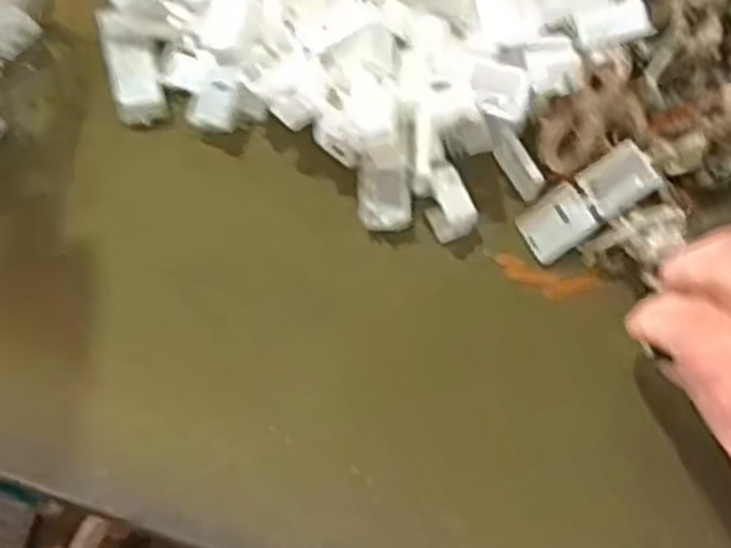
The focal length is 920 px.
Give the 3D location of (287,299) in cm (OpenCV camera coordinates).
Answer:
(-3.1, 1.0, 36.6)

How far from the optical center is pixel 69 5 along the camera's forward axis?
0.40 metres

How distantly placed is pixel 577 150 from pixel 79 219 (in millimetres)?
201

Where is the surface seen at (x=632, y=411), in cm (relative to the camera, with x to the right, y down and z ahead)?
(10.1, 5.2, 34.7)

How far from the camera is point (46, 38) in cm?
39.5

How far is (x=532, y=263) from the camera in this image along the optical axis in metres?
0.36

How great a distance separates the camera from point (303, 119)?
359mm

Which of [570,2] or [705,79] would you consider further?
[705,79]

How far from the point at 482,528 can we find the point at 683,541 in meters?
0.07

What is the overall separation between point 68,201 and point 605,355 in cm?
22.2

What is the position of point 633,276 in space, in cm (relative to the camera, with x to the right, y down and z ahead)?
(10.5, 0.1, 35.8)

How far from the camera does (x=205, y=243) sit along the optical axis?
374 millimetres

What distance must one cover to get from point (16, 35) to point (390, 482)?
0.23 metres

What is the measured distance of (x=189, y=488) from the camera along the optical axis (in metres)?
0.34

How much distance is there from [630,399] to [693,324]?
0.06 metres

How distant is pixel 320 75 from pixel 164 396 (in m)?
0.14

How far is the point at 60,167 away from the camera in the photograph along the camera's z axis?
0.38m

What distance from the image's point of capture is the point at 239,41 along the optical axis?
0.38 m

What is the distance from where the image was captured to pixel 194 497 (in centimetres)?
33.8
